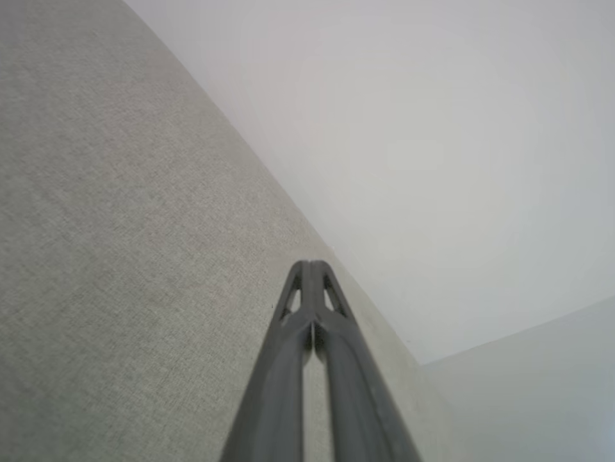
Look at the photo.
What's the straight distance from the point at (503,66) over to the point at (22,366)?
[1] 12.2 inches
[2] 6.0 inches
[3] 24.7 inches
[3] 24.7 inches
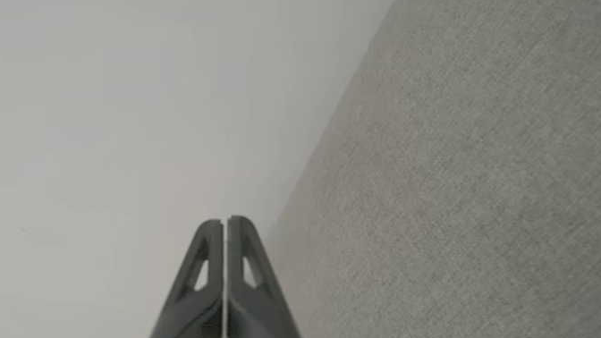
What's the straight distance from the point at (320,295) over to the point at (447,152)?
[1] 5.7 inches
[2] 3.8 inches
[1] 5.7 inches
